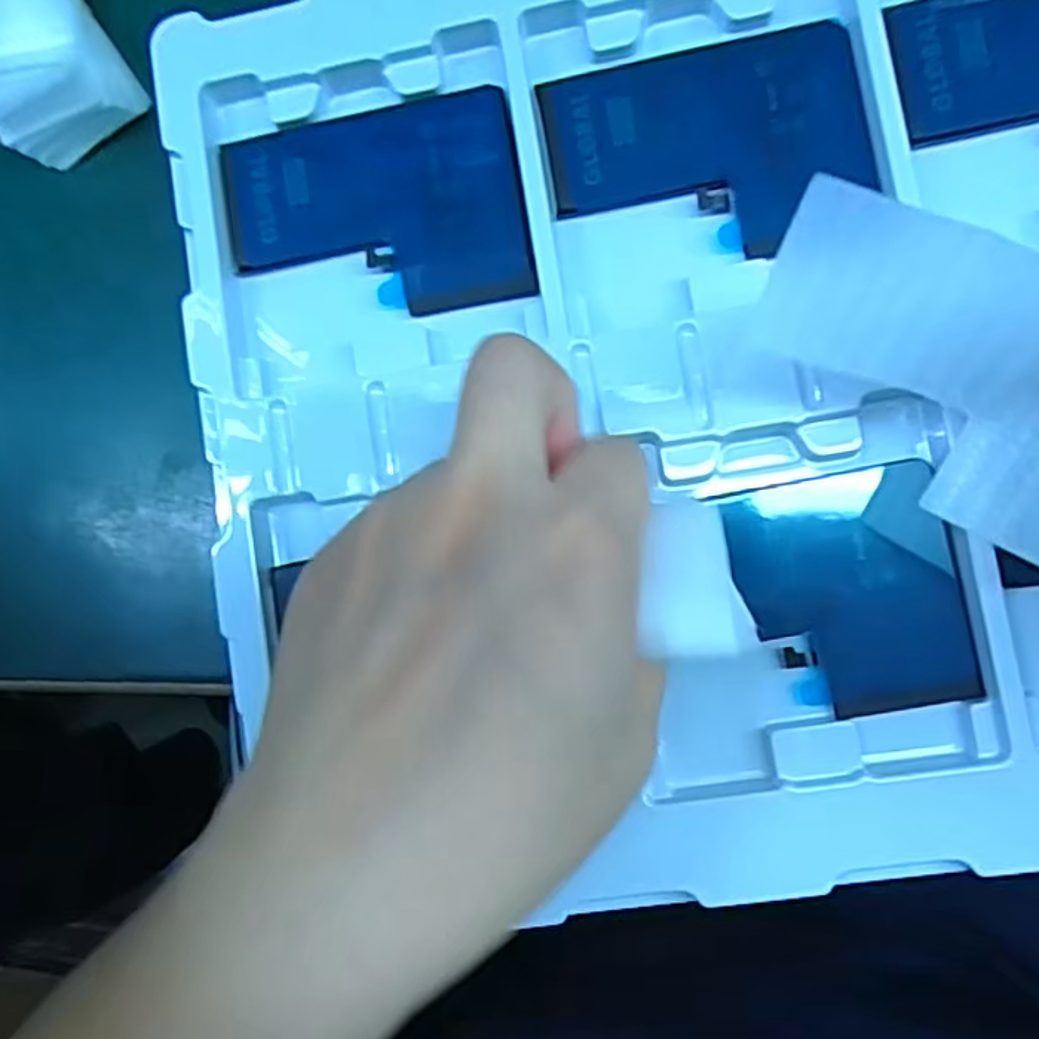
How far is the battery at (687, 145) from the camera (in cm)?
24.3
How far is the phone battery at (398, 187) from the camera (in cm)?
25.3
